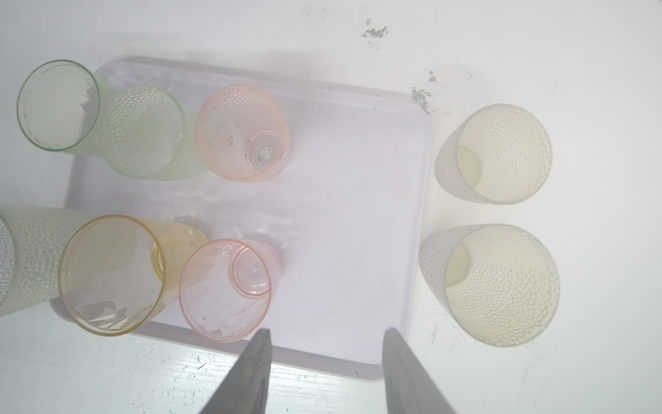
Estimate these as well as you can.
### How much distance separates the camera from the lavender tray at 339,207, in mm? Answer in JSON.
{"estimate_mm": 276}

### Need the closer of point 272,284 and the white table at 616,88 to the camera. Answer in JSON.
{"estimate": "point 272,284"}

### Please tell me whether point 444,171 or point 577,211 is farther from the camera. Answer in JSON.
{"estimate": "point 577,211"}

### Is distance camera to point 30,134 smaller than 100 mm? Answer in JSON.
{"estimate": false}

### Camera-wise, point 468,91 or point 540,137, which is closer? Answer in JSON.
{"estimate": "point 540,137"}

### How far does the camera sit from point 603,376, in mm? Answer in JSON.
{"estimate_mm": 268}

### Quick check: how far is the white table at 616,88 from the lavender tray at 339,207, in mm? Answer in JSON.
{"estimate_mm": 318}

